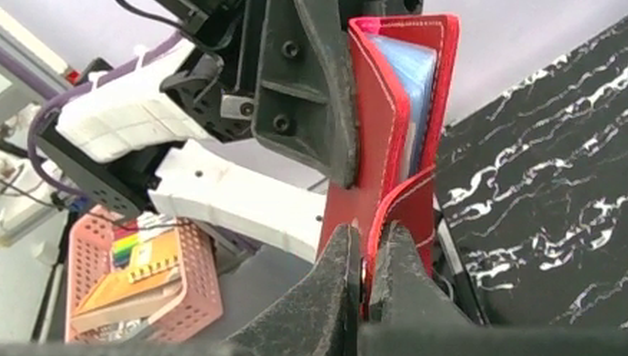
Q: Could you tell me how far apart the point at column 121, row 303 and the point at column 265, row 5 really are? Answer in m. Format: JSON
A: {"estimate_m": 0.712}
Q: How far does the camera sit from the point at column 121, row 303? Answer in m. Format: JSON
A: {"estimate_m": 0.892}
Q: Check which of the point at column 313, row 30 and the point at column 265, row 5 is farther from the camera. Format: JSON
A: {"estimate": "point at column 265, row 5"}
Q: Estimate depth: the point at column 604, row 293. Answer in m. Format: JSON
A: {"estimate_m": 0.533}
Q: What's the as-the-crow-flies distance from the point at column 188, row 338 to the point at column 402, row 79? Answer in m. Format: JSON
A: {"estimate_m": 0.768}
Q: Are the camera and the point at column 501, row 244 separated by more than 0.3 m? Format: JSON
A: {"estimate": true}
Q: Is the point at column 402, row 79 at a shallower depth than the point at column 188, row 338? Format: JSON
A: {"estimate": true}
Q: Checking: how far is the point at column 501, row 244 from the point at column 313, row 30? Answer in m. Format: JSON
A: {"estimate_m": 0.480}
